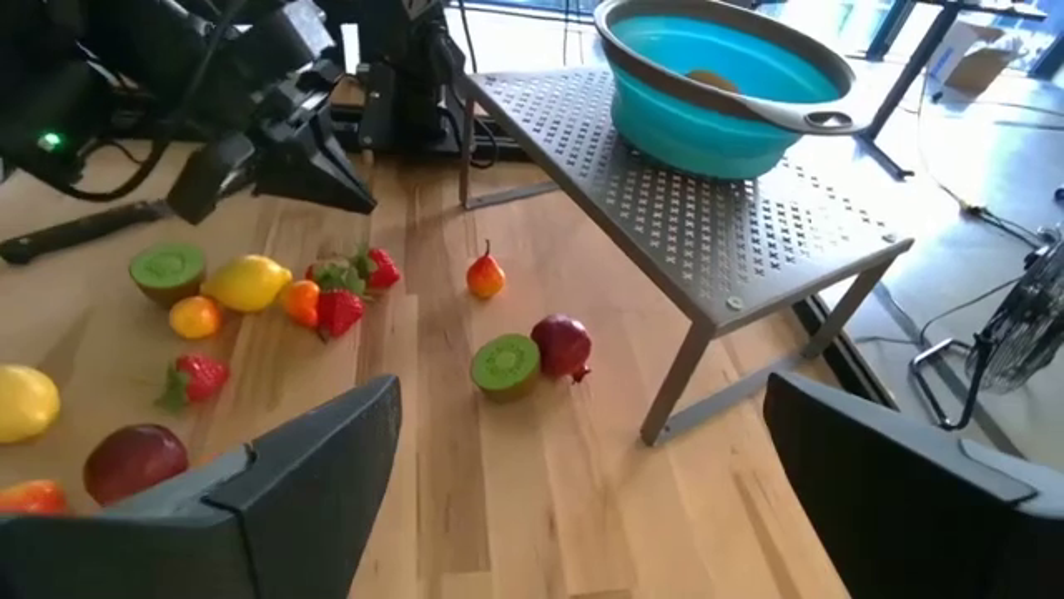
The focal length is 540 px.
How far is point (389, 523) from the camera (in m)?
0.32
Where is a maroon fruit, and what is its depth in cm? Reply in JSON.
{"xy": [142, 456], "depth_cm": 28.9}
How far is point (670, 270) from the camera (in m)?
0.32
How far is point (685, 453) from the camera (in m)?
0.39
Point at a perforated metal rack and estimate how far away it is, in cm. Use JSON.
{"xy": [740, 243], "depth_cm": 35.3}
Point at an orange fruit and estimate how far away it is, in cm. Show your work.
Location: (193, 313)
Endpoints: (195, 297), (195, 338)
Apparent size = 338 - 297 = 41 px
Physical size ~ 3.0 cm
Distance = focal length * physical size / apparent size = 540 * 3.0 / 41 = 39.5 cm
